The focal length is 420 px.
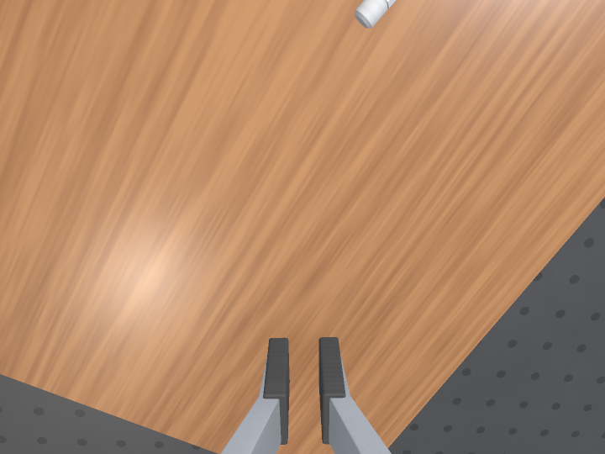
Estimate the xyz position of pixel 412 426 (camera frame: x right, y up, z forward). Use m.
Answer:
(0.052, -0.095, 0.198)

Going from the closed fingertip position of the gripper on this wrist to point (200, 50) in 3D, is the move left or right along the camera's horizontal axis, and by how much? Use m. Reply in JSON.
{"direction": "left", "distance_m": 0.033}

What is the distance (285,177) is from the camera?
5.91 inches

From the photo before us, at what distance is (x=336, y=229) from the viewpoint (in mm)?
159

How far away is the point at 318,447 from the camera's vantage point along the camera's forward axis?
0.198m

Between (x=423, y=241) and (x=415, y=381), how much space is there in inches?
2.69

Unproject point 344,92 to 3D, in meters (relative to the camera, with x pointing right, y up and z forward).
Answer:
(0.014, 0.045, 0.141)

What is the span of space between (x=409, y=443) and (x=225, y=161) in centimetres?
16.0

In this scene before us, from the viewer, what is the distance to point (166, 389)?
18.0 cm

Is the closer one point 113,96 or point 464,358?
point 113,96

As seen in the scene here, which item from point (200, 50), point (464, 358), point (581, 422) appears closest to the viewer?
point (200, 50)

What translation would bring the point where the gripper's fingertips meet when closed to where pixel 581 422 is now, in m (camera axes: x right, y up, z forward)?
(0.137, -0.042, 0.035)

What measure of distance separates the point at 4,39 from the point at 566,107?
18.7 centimetres

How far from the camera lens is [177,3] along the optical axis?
5.03 inches

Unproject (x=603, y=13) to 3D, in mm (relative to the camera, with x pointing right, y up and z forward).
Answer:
(99, 71, 138)

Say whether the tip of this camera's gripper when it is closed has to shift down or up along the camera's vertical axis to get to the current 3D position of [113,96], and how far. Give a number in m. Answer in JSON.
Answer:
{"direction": "up", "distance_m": 0.097}

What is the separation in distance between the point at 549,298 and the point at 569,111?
78mm

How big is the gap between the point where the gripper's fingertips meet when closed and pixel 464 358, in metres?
0.073

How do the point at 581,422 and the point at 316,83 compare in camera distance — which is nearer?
the point at 316,83

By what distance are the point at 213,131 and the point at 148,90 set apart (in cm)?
2.4

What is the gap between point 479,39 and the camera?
138 millimetres

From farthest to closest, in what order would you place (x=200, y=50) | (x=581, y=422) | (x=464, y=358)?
(x=581, y=422), (x=464, y=358), (x=200, y=50)

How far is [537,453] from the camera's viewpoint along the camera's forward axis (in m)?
0.212

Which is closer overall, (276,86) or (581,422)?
(276,86)

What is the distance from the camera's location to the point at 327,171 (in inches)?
5.92

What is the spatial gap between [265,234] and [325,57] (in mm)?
66

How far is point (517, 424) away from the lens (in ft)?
0.667
